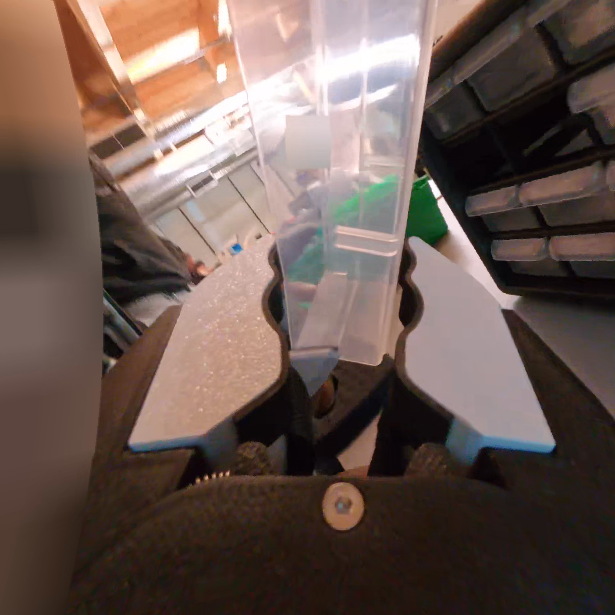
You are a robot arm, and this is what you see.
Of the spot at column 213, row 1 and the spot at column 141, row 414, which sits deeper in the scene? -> the spot at column 213, row 1
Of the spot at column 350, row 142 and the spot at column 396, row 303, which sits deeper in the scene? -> the spot at column 396, row 303
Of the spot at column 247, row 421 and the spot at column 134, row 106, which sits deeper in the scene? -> the spot at column 134, row 106
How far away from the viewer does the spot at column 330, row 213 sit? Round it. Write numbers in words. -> ten centimetres
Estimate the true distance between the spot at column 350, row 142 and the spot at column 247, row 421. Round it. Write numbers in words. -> seven centimetres
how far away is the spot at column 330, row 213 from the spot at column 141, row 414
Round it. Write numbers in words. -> seven centimetres
